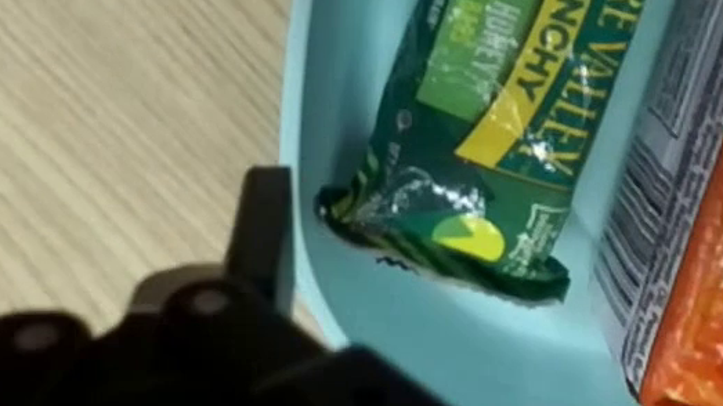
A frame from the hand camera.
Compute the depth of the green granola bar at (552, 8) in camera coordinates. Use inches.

Around 7.1 in.

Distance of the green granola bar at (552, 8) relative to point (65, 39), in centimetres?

10.7 cm

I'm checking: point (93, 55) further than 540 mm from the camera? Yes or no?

No.

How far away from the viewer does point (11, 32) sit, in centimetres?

I'd say 21.9 cm.

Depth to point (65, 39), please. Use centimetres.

21.9 cm or so.

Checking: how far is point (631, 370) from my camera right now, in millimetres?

Estimated at 195 mm.

